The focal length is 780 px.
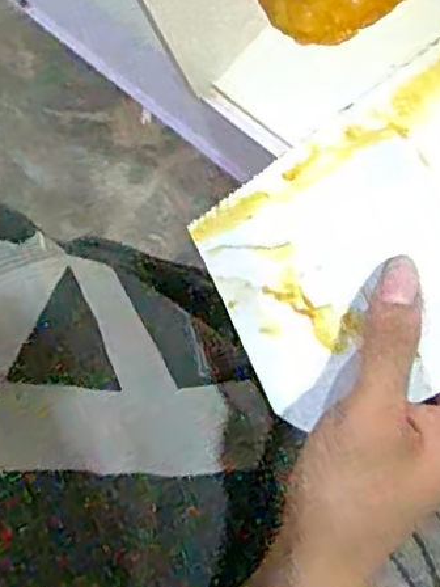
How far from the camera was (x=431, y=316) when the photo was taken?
0.291 metres

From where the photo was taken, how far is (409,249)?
29.6cm

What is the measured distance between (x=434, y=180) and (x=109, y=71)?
4.214 ft

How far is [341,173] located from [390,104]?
35 millimetres

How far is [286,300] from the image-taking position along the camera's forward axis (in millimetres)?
330

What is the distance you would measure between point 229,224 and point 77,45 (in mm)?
1253

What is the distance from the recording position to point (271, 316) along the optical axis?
335mm

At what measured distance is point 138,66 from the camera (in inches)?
57.83

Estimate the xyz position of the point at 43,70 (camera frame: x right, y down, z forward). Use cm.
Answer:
(-34.4, -44.0, 153.4)

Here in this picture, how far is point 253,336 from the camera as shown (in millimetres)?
340

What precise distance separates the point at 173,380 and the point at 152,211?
1085 mm

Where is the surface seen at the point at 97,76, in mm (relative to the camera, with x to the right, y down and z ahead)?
(-237, -422, 1509)

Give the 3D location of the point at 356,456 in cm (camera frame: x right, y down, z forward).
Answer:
(4.8, 5.6, 27.3)

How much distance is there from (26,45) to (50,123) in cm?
16.6

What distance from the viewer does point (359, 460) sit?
27.2 centimetres

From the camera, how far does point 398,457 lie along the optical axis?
27.5 cm

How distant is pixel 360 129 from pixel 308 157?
0.026m

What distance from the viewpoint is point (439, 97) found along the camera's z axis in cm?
28.7
